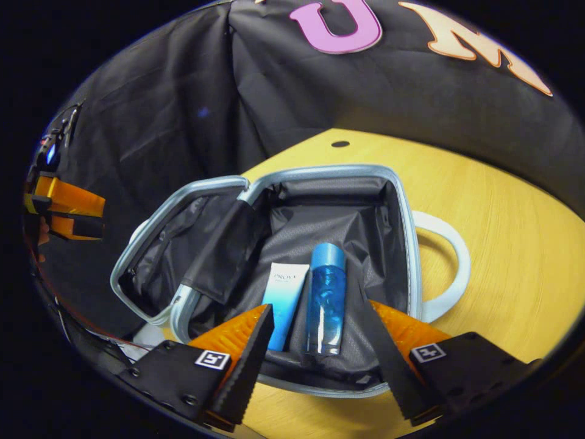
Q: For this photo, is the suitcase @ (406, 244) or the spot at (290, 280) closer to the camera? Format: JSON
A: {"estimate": "suitcase @ (406, 244)"}
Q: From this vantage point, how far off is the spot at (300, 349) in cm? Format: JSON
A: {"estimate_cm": 15.6}
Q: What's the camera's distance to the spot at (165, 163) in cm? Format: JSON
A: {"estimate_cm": 62.0}
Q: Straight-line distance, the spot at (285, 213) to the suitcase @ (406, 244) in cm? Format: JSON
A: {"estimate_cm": 20.4}
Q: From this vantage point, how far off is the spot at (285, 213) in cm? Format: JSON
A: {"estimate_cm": 32.0}
